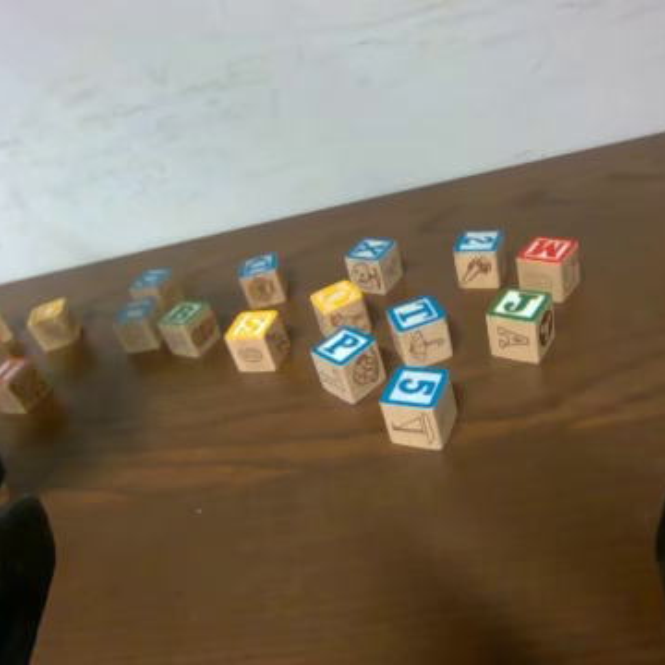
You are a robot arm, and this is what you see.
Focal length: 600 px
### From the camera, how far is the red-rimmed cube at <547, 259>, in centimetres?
37.6

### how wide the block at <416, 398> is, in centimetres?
3.8

